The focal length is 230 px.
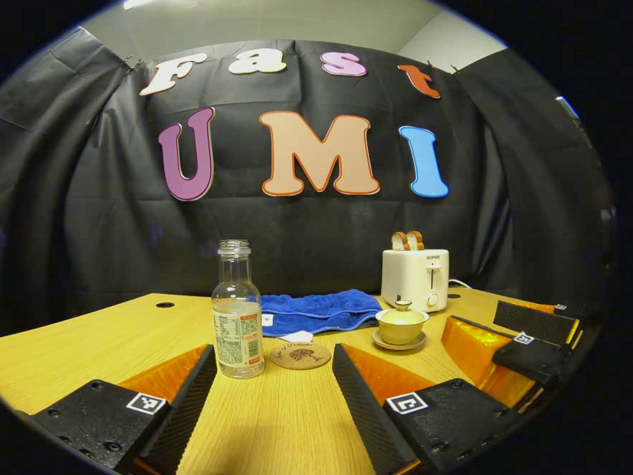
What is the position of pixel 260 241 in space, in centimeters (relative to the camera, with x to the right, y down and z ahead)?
(-15.4, 1.1, 61.9)

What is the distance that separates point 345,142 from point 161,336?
73.3cm

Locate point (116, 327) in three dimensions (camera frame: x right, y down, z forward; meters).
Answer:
(-0.415, 0.218, 0.311)

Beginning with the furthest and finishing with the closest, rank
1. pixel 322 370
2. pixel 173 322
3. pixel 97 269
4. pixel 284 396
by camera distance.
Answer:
pixel 97 269
pixel 173 322
pixel 322 370
pixel 284 396

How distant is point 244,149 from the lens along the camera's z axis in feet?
1.982

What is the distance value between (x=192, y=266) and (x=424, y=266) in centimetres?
63.4

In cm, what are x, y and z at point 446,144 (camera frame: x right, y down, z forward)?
(47.7, -36.8, 65.9)

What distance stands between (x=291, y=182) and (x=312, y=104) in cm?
33.2

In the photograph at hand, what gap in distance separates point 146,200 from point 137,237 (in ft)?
0.479

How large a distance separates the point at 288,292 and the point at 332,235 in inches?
8.76

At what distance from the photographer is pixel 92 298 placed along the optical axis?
0.491 metres

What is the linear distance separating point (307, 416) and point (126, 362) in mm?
276

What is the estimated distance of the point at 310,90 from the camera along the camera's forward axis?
0.644 m

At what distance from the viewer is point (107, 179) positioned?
0.538 meters

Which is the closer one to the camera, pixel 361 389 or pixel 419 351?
pixel 361 389

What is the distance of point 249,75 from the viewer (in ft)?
2.036

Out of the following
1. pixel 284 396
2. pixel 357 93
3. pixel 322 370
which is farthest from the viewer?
pixel 357 93

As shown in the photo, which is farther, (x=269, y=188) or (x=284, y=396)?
(x=269, y=188)

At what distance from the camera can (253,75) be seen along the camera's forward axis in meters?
0.623

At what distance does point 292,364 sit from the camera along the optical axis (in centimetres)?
28.2

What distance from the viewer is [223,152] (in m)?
0.596

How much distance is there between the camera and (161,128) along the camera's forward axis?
587mm

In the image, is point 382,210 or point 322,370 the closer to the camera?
point 322,370
